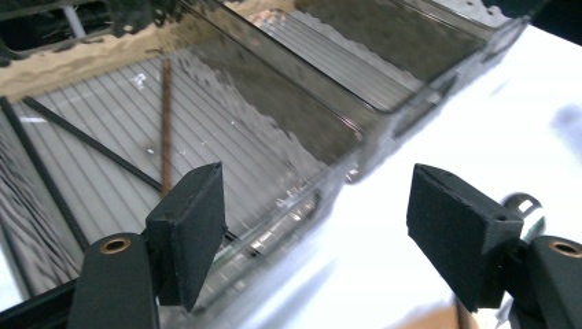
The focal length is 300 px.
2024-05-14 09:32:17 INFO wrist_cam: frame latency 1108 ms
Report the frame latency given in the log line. 1108 ms
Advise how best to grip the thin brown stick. Gently, across its narrow width.
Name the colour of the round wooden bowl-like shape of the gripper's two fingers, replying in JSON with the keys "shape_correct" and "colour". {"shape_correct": false, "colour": "black"}
Looking at this photo, what's the depth of the brown chopstick at column 165, row 124? Reply in plain English. In this image, the depth of the brown chopstick at column 165, row 124 is roughly 9.8 in.
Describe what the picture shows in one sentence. A black two-fingered gripper is held over a clear, ribbed-bottomed organizer with thin sticks in one compartment, beside a bright white surface.
What depth does the camera see the spot at pixel column 111, row 152 at? Reply in plain English. From the lens, the spot at pixel column 111, row 152 is about 8.8 in away.
